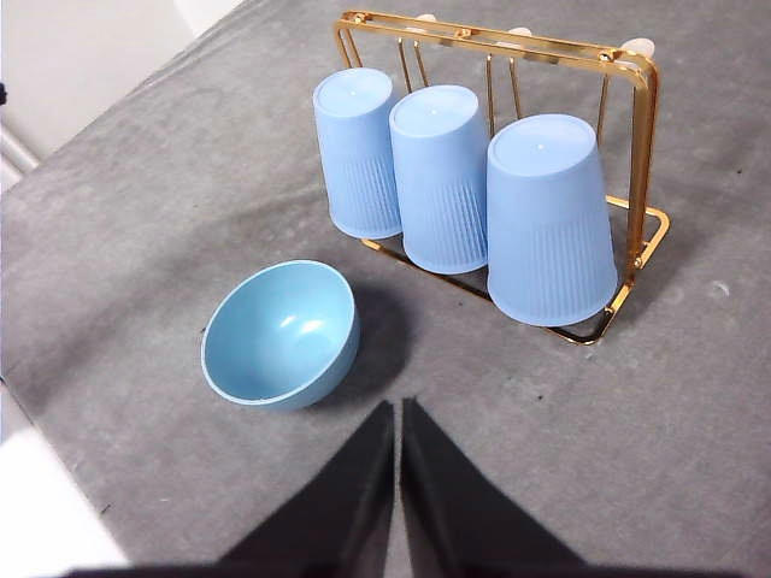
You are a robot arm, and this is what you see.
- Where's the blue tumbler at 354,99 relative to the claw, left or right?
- Left
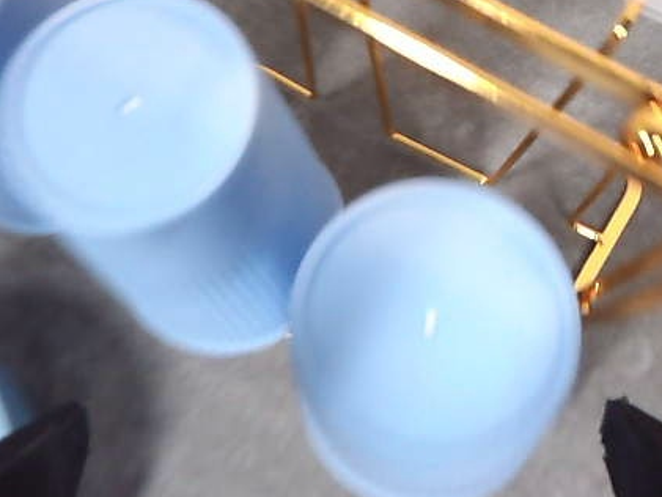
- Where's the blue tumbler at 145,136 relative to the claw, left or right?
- Left
